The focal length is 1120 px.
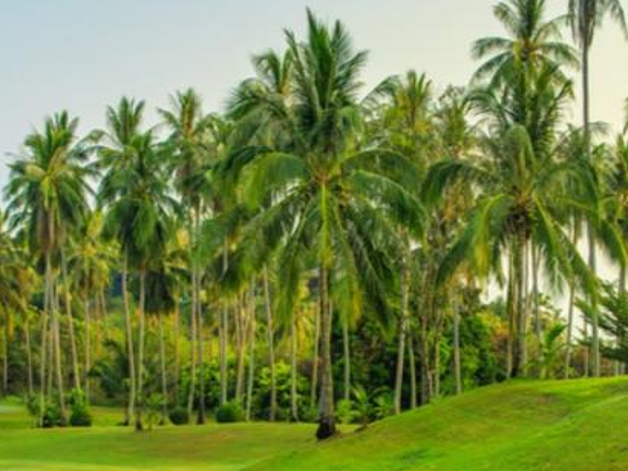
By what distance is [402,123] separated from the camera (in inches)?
2442

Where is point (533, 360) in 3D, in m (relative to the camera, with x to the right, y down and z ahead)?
(15.56, 8.81, 77.93)

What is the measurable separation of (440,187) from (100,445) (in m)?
23.6

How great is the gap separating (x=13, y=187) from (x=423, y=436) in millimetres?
45540

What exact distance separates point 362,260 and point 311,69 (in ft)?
24.0

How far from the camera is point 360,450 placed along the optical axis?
36047mm

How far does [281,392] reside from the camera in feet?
243

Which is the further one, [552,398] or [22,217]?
[22,217]

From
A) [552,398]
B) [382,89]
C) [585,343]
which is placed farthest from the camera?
[585,343]

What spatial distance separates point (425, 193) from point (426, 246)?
10.9m

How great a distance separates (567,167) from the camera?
41801mm

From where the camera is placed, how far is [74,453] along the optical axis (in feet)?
179

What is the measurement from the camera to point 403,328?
56.5 meters

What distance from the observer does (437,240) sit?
58722 mm

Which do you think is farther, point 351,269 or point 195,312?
point 195,312

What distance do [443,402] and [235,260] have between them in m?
9.54

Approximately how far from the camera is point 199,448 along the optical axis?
52.8m

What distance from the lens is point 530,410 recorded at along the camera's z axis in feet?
120

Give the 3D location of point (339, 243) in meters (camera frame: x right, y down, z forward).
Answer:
(0.92, 0.33, 40.39)

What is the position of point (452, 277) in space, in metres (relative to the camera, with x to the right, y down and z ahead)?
(5.84, 1.78, 46.86)

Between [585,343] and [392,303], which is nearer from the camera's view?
[392,303]

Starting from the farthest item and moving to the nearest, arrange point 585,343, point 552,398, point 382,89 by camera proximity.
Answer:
point 585,343
point 382,89
point 552,398

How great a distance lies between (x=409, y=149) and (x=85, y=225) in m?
27.5
